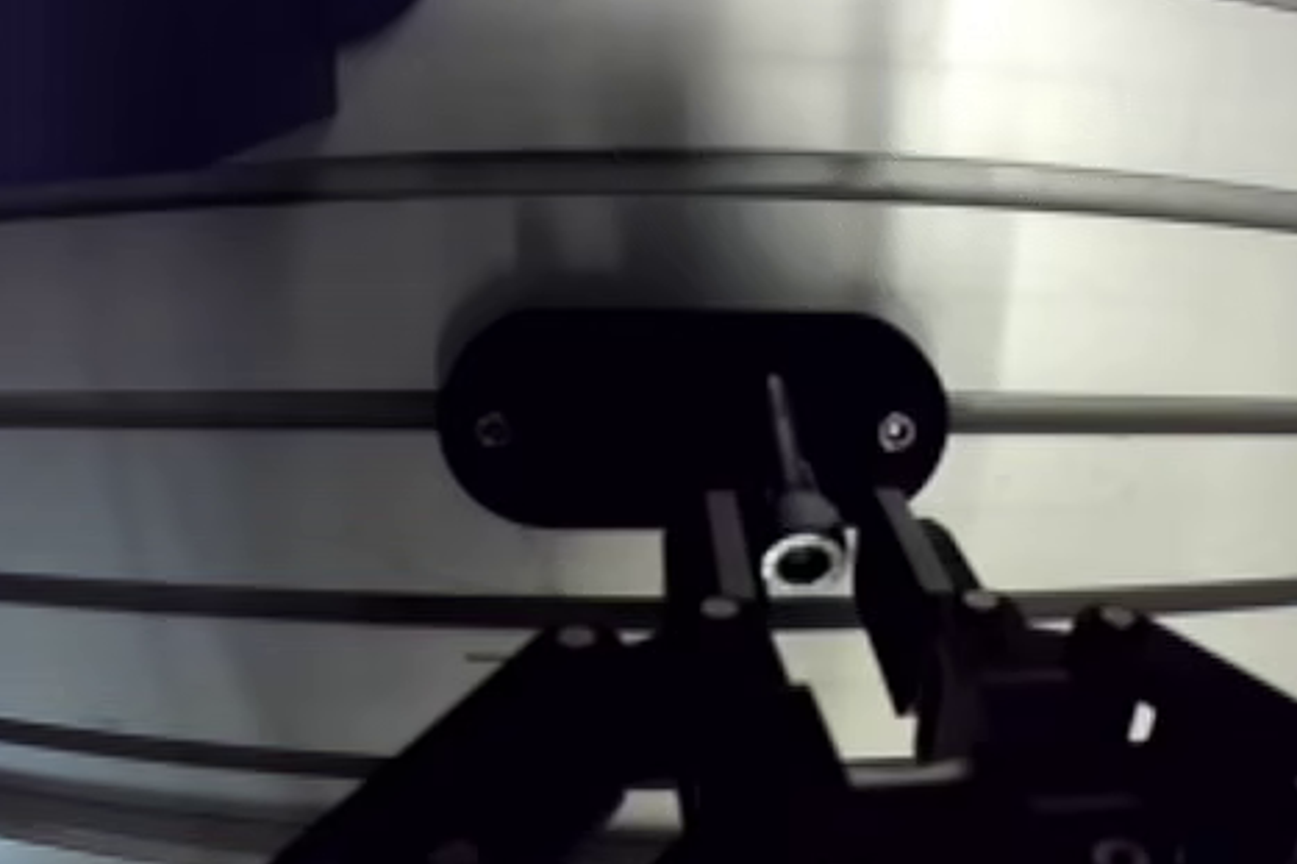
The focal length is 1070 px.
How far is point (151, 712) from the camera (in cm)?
25.9
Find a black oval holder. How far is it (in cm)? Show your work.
Location: (581, 418)
Endpoints: (434, 419), (948, 419)
Size in pixels = 948 - 434 = 514 px
Physical size ≈ 10.5 cm
Depth = focal length * physical size / size in pixels = 1070 * 10.5 / 514 = 21.9 cm
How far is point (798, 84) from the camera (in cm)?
19.5
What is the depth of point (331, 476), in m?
0.230
